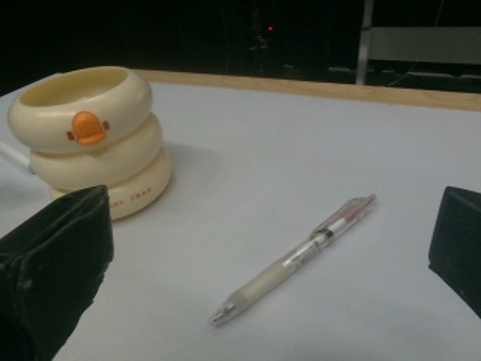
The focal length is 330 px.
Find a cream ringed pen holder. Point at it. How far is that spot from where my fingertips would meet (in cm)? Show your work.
Where the fingertips would meet: pixel (263, 199), depth ≈ 11.2 cm
Cream ringed pen holder: pixel (83, 121), depth ≈ 20.9 cm
Forward = object depth − fingertip depth = 20.9 − 11.2 = 9.7 cm
Right of the fingertips ≈ -10.7 cm
Down from the fingertips ≈ -4.4 cm
Distance = √(forward² + right² + down²) = √(9.7² + (-10.7)² + (-4.4)²) = 15.1 cm
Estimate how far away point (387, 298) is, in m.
0.186
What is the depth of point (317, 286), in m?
0.197
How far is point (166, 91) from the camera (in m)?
0.492
